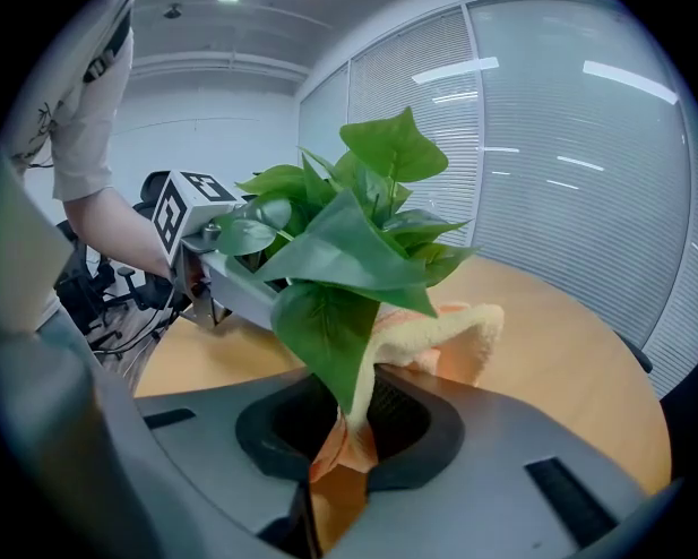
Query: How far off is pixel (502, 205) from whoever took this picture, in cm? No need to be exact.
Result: 61 cm
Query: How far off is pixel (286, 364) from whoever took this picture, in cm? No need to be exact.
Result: 17 cm
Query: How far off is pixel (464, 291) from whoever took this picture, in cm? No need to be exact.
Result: 35 cm
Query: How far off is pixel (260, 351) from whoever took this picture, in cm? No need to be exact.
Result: 18 cm
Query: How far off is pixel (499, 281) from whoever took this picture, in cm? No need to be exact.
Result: 40 cm
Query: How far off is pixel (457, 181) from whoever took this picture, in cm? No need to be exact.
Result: 74 cm
